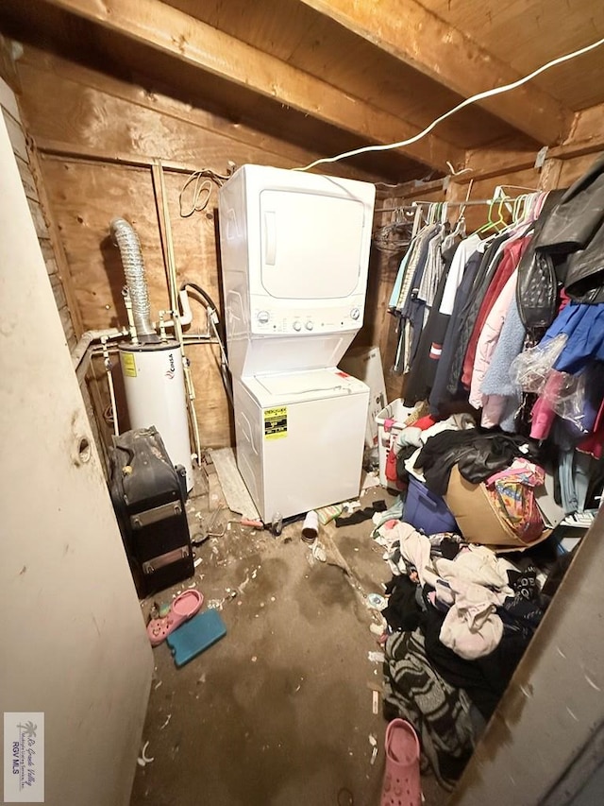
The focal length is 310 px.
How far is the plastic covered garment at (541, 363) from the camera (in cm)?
115.5
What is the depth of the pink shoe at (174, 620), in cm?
134.0
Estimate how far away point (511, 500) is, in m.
1.304
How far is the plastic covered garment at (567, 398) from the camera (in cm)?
110.5
